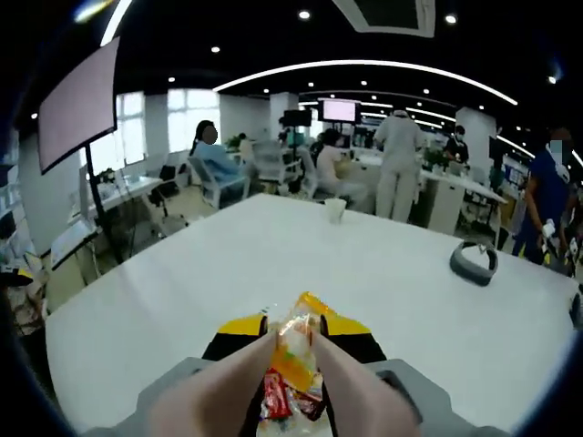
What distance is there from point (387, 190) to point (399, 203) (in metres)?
0.203

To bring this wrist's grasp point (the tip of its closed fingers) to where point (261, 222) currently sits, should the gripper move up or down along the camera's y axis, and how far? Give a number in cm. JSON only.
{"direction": "up", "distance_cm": 6.6}

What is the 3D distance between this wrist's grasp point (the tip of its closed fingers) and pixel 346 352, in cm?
6.2

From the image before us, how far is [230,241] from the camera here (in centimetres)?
58.0

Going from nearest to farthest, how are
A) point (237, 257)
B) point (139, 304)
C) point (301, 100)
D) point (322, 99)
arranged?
1. point (139, 304)
2. point (237, 257)
3. point (322, 99)
4. point (301, 100)

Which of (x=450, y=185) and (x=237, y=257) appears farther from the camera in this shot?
(x=450, y=185)

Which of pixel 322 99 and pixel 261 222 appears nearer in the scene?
pixel 261 222

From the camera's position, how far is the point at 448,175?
83.04 inches

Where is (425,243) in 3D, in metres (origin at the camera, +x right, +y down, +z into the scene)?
(0.454, 0.062, 0.556)

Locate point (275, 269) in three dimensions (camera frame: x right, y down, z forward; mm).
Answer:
(-47, 109, 464)

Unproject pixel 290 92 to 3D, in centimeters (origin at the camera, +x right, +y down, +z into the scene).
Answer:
(-14.9, -431.9, 517.8)

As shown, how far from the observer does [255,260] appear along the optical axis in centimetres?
49.5

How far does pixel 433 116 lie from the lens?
424.3cm

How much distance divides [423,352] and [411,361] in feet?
0.107

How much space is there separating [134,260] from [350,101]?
282.3 cm

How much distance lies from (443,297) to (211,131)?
1913 mm

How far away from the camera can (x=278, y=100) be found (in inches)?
208.07

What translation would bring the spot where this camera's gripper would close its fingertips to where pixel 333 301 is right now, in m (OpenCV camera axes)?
(0.069, 0.102, 0.244)

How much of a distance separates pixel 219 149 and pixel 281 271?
1.530 m

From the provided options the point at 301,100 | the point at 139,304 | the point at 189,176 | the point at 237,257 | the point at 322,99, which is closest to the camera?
the point at 139,304

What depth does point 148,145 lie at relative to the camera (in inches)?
128.42

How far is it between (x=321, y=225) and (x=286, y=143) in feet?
11.188

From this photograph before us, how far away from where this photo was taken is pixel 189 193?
149.72 inches

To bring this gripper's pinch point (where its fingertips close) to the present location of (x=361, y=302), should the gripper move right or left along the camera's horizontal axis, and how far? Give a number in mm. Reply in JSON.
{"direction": "right", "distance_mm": 127}

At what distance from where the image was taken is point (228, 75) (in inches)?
136.98

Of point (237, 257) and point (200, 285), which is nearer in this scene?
point (200, 285)

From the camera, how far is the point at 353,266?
472 mm
